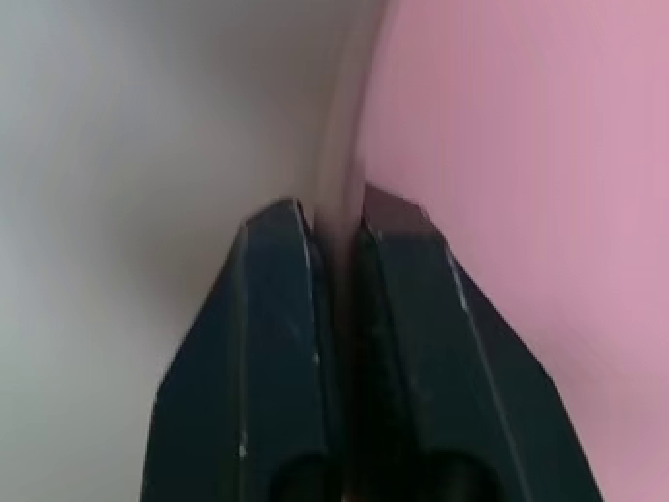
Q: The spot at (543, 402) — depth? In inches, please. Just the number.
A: 2.7
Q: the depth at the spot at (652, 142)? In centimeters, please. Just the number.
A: 16.1
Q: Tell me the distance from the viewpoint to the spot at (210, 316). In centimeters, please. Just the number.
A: 6.9
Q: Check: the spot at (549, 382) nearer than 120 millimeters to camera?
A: Yes.
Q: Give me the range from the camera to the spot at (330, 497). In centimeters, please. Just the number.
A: 6.4
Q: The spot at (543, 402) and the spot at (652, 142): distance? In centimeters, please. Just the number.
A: 10.8
